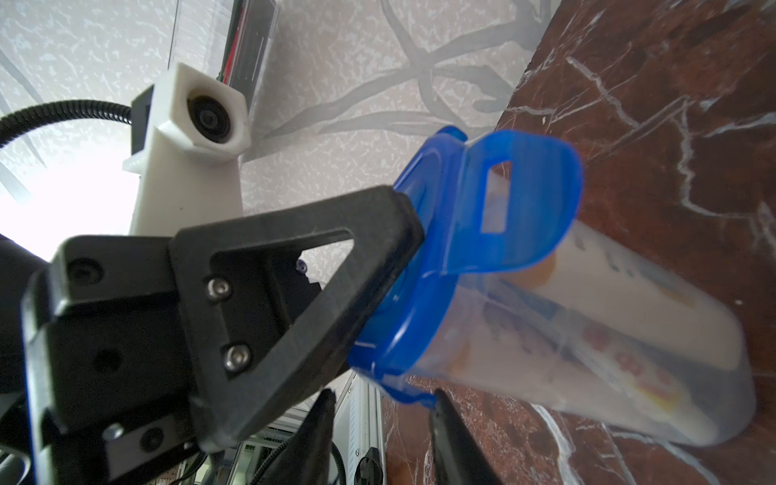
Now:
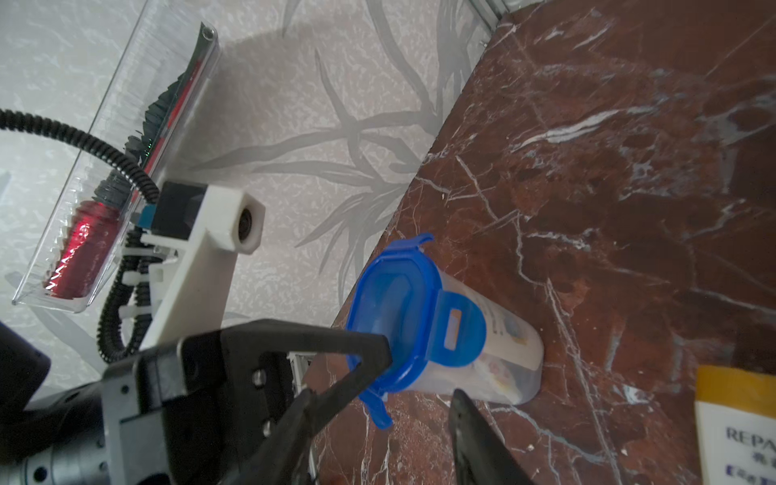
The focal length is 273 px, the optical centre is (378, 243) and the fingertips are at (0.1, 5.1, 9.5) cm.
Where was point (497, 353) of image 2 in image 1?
[619, 320]
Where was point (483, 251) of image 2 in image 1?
[608, 181]
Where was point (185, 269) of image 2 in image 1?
[145, 177]
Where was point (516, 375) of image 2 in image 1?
[688, 383]
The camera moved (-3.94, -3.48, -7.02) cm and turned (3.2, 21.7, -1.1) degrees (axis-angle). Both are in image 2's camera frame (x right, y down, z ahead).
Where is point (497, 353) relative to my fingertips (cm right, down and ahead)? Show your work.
Match in image 1: (619, 320)
Lens distortion: small, but non-square pixels can throw off triangulation
Depth ≈ 18.6 cm
Right of the camera ≈ 8.1 cm
Down from the camera ≈ 7.0 cm
From the fingertips = (right, down, depth) − fingertips = (8.1, 7.0, 18.6) − (0.1, 5.1, 9.5) = (8.0, 1.9, 9.1) cm
Between the fingers? no
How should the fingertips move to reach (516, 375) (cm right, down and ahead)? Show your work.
Match in image 1: (688, 383)
Lens distortion: small
Corrected for the turn = (688, 383) rotated by (-3.2, -21.7, 1.1) degrees = (519, 367)
Disparity in y = 367 − 375 = -8 px, too small to triangulate
Depth ≈ 20.0 cm
Right of the camera ≈ 10.1 cm
Down from the camera ≈ 9.0 cm
From the fingertips = (right, down, depth) − fingertips = (10.1, 9.0, 20.0) − (0.1, 5.1, 9.5) = (10.0, 3.9, 10.5) cm
Between the fingers? no
